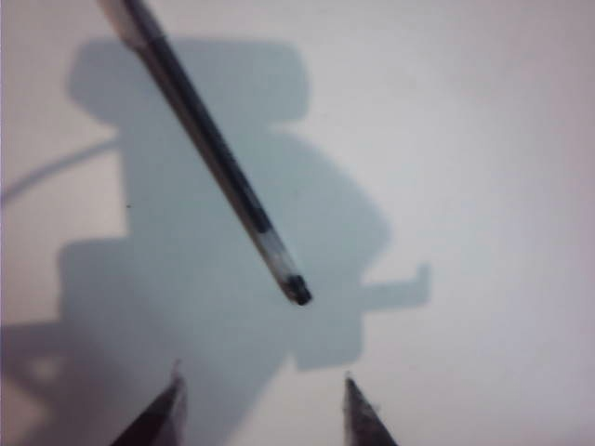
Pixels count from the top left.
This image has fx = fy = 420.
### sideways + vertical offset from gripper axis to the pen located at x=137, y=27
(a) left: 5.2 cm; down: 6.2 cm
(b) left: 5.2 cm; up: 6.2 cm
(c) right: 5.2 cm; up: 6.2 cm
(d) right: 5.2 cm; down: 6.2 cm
b

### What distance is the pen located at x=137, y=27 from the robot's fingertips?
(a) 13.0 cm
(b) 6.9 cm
a

